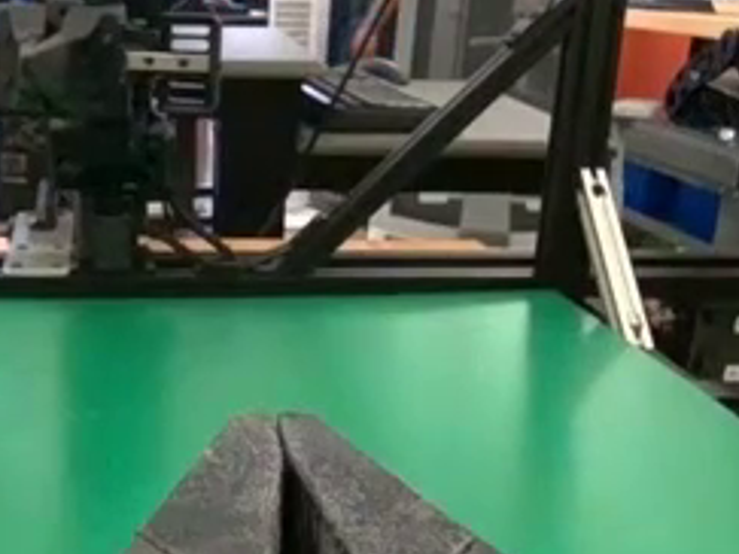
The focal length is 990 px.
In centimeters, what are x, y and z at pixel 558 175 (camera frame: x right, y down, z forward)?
(14.4, -8.0, 82.6)

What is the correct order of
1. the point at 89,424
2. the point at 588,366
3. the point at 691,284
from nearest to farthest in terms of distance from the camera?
the point at 89,424 < the point at 588,366 < the point at 691,284

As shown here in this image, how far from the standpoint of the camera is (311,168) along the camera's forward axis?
3.655 feet

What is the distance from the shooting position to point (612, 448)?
0.564 meters

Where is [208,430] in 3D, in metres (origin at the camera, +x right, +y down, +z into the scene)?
(-0.090, 0.085, 0.537)

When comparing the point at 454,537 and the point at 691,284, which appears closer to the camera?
the point at 454,537

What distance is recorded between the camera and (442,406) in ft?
1.959

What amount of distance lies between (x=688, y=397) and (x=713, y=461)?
0.280 ft

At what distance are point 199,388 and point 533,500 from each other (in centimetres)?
20.8

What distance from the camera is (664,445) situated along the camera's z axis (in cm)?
57.4

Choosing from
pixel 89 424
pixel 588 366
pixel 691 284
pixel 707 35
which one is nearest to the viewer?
pixel 89 424

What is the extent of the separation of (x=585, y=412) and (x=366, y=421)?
131mm

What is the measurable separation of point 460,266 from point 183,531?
787 millimetres

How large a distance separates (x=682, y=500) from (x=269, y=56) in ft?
2.503

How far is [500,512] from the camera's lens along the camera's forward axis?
19.11 inches

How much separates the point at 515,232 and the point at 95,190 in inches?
16.83

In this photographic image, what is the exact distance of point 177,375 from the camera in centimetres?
60.8

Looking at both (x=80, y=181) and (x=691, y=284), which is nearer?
(x=80, y=181)

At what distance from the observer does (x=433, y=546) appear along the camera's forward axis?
7.5cm

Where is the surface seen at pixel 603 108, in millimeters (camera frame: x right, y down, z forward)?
(175, -130, 809)

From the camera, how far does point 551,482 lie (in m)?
0.518

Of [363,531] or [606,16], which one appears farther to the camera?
[606,16]

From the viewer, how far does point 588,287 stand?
0.824 metres
